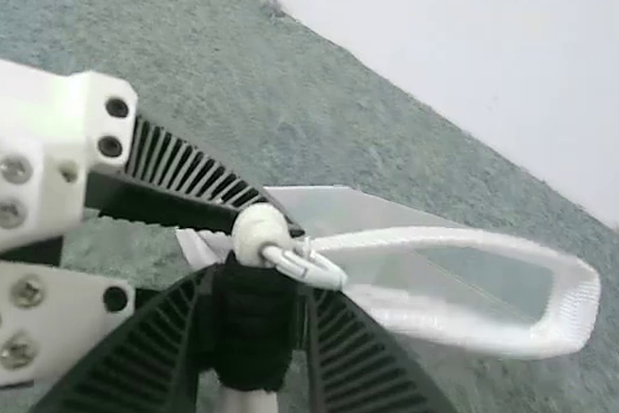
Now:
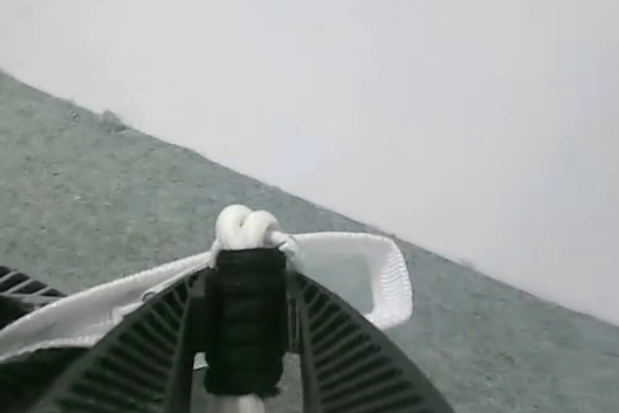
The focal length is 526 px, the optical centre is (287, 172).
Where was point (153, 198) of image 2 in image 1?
[305, 92]
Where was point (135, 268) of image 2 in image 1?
[281, 158]
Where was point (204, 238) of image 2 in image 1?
[347, 143]
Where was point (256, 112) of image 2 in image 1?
[425, 22]
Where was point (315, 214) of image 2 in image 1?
[461, 141]
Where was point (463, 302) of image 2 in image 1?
[610, 269]
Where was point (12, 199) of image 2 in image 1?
[178, 67]
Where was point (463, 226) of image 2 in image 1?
out of view
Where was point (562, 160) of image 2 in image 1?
out of view
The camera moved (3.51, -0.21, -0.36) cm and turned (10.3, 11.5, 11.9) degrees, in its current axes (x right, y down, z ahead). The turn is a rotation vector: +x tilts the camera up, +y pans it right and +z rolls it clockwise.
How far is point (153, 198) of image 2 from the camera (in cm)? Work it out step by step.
In image 1: (305, 92)
Lens distortion: small
Corrected for the turn = (305, 92) rotated by (-10.3, -11.5, -11.9) degrees = (192, 195)
Parallax in x = 192 − 153 = 39 px
Pixels from centre = 192 − 287 = -95 px
Depth = (focal length × move right − pixels from centre × move ahead) ÷ parallax = (526 × 3.51 − (-95) × (-0.36)) ÷ 39 = (1846.26 − 34.2) ÷ 39 = 1812.06 ÷ 39 = 46.5 cm
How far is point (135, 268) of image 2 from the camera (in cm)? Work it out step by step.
In image 1: (281, 158)
Lens distortion: small
Corrected for the turn = (281, 158) rotated by (-10.3, -11.5, -11.9) degrees = (181, 266)
Parallax in x = 181 − 135 = 46 px
Pixels from centre = 181 − 287 = -106 px
Depth = (focal length × move right − pixels from centre × move ahead) ÷ parallax = (526 × 3.51 − (-106) × (-0.36)) ÷ 46 = (1846.26 − 38.16) ÷ 46 = 1808.1 ÷ 46 = 39.3 cm
